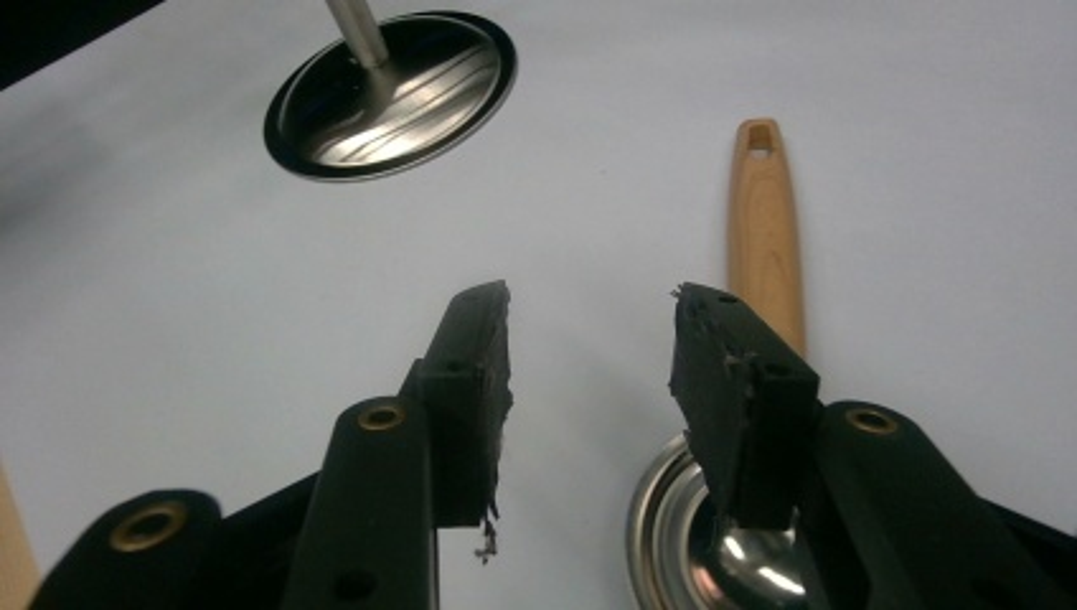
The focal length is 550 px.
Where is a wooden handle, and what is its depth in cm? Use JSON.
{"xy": [765, 245], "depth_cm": 18.5}
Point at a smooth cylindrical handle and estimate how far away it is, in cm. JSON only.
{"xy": [364, 34], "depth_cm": 28.0}
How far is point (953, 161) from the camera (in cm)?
21.0
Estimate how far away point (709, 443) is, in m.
0.09
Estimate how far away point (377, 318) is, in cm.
22.2
